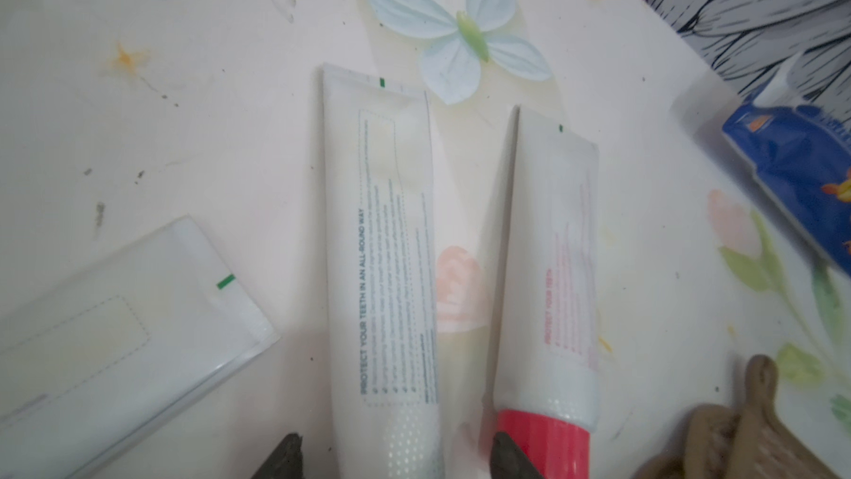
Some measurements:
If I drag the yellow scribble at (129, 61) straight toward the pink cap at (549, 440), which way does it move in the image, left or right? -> right
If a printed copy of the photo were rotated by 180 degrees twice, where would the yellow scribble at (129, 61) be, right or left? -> left
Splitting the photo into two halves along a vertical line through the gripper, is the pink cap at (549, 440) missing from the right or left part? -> left
